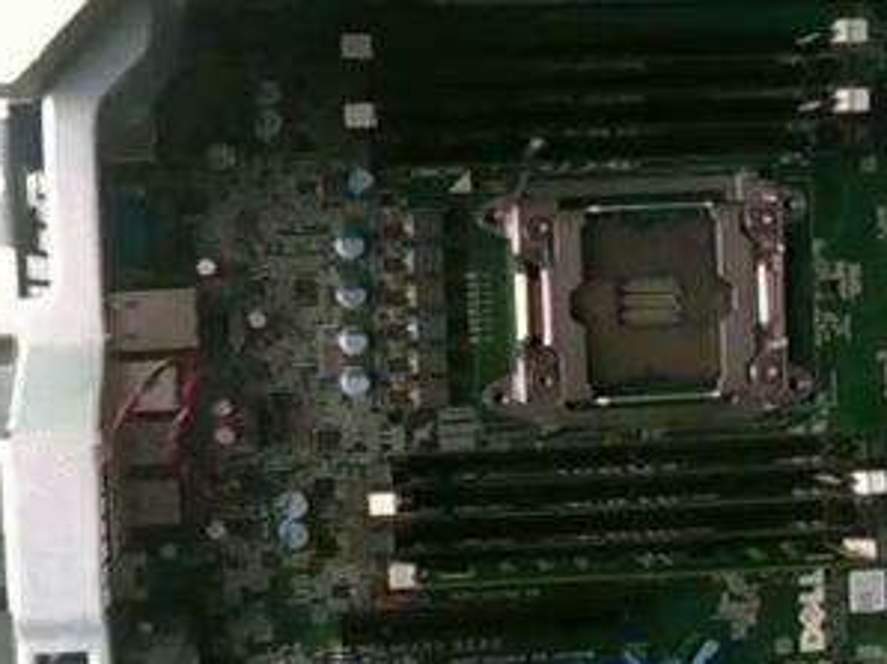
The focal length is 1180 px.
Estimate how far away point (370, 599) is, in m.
0.361
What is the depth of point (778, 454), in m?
0.362
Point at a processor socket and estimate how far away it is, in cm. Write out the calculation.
Pixel: (650, 281)
Edges: (513, 305), (784, 295)
Size in the image = √((784 − 513)² + (305 − 295)²) = 271 px
Real size ≈ 8.4 cm
Depth = focal length × real size ÷ size in the image = 1180 × 8.4 ÷ 271 = 36.6 cm
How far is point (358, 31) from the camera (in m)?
0.347
